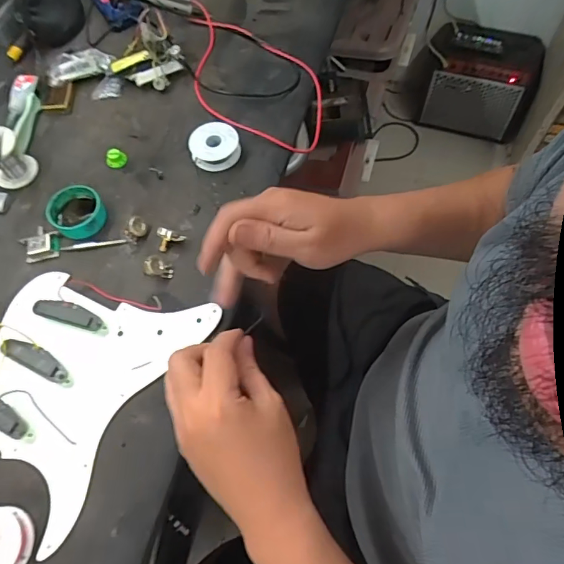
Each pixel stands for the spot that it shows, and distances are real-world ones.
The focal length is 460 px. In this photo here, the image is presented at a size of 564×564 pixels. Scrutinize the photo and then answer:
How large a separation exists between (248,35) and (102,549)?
27.21 inches

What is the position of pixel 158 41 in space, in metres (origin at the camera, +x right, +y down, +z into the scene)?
(-0.168, -0.327, 0.628)

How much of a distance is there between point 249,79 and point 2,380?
1.634 feet

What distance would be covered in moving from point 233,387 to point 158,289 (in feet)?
0.719

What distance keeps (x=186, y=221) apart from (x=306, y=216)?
8.87 inches

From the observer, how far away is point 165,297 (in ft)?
1.698

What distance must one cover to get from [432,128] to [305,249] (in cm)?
142.8

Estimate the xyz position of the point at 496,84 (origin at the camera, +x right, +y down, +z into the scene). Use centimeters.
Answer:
(67.3, -61.8, 144.5)

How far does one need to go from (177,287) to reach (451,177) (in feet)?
4.330

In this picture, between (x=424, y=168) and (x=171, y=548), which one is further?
(x=424, y=168)

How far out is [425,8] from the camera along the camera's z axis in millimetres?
1450

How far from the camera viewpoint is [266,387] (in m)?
0.377

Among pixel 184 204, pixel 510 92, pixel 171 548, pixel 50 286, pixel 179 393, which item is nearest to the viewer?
pixel 179 393

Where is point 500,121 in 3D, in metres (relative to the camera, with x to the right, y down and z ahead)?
(0.726, -0.531, 1.534)

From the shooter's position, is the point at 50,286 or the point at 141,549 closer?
the point at 141,549

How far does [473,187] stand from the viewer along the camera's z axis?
0.490m

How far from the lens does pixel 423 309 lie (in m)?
0.651

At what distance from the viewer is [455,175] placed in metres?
1.584

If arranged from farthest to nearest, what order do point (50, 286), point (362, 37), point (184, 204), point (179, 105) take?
1. point (362, 37)
2. point (179, 105)
3. point (184, 204)
4. point (50, 286)

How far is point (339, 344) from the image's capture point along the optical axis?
0.703 m

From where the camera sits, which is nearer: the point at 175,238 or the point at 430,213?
the point at 430,213

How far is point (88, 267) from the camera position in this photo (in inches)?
21.53

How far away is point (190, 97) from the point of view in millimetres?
648
